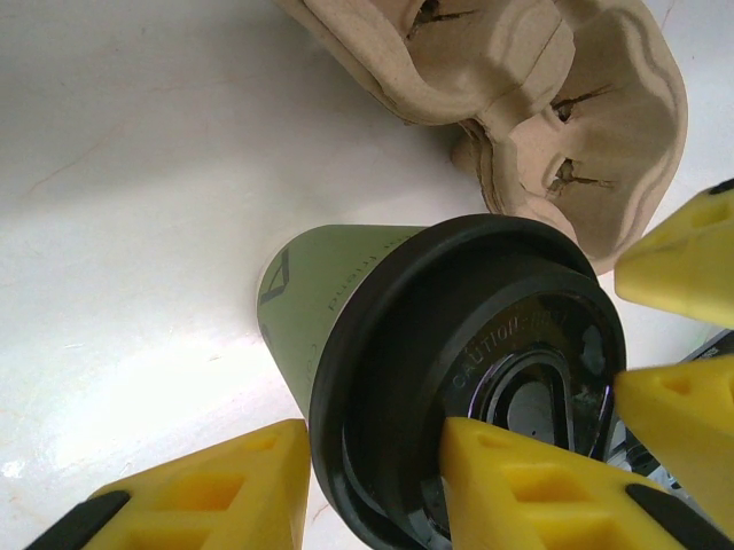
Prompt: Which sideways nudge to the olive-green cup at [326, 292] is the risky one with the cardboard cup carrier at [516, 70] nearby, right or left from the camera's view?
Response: right

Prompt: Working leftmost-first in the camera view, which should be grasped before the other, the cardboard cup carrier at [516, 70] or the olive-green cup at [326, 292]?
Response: the olive-green cup

